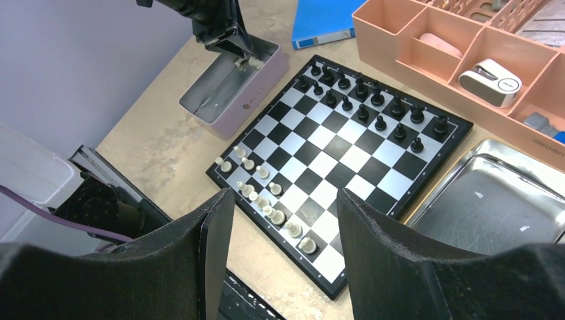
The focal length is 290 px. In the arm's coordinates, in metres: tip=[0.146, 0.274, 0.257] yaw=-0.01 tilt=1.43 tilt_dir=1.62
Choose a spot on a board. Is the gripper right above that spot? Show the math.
Board: pixel (340, 153)
Where the gripper would land: (354, 269)
Gap right in the picture: about -0.003 m
Gap up in the picture: about 0.155 m
Picture right, in the arm's axes = (cos(yaw), sin(yaw)) = (cos(-0.01), sin(-0.01)) = (1.000, -0.010)
Picture up, in the arm's axes = (-sin(yaw), cos(yaw)) = (0.010, 1.000)
Move = gap right * picture right + gap up * picture up = -0.003 * (1.000, -0.010) + 0.155 * (0.010, 1.000) = (-0.001, 0.155) m
Goal = tip + move = (0.146, 0.274) + (-0.001, 0.155) = (0.145, 0.429) m
Distance to move = sqrt((-0.001)^2 + 0.155^2) = 0.155 m
Lined up (within 0.02 m)? 0.155 >= 0.02, so no
